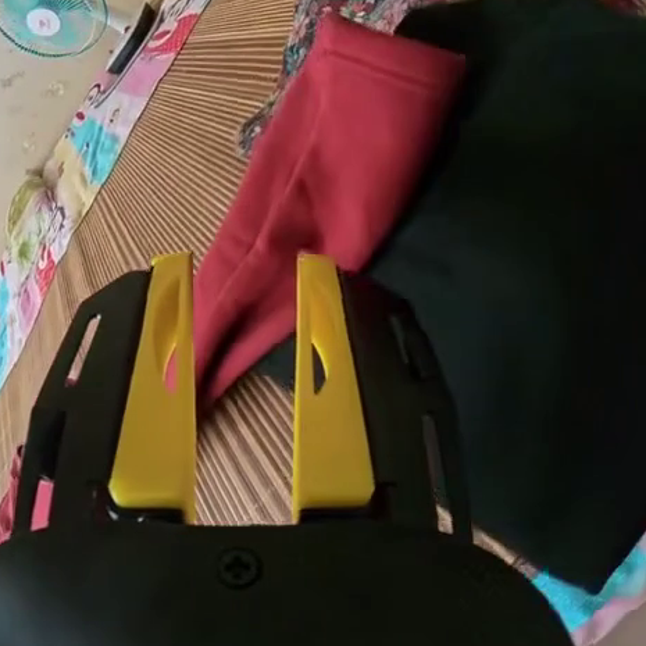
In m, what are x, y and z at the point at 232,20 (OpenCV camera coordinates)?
(-0.152, -0.589, 0.608)

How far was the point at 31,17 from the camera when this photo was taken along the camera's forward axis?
0.764m

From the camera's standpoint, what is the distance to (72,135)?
3.822ft

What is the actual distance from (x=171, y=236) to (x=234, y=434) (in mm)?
310

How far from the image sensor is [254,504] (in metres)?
0.335

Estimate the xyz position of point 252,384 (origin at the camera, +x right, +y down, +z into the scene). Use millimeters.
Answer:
(-66, 59, 372)

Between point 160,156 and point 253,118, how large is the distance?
0.941ft

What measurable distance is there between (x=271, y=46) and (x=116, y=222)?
444mm

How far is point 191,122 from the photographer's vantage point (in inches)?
23.20

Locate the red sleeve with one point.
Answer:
[323, 171]

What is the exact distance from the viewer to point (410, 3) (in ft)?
0.953

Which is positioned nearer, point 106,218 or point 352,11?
point 352,11

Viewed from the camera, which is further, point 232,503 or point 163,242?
point 163,242

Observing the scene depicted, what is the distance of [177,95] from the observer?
65.9 centimetres

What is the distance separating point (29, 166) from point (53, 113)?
251 mm

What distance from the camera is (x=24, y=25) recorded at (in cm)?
78.3

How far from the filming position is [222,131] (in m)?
0.519

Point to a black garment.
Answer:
(571, 256)
